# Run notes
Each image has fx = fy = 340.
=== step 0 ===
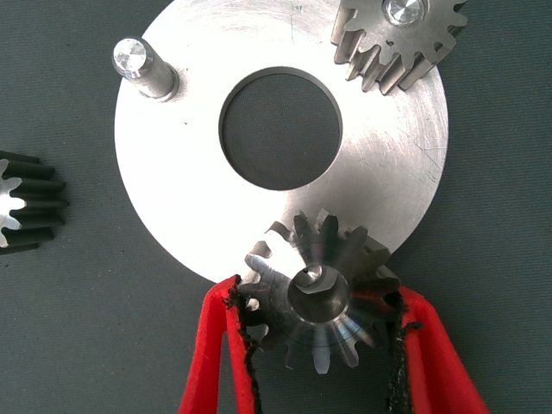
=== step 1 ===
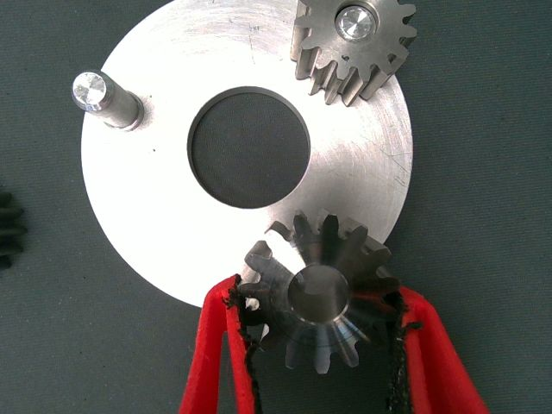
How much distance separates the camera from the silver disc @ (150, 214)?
About 5.4 inches from the camera.
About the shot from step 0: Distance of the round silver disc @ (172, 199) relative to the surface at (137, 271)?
That's roughly 1.4 inches.
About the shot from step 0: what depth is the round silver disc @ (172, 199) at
The camera is 5.5 inches from the round silver disc @ (172, 199).
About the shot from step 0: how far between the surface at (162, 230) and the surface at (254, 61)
Around 3.1 inches, point to point.
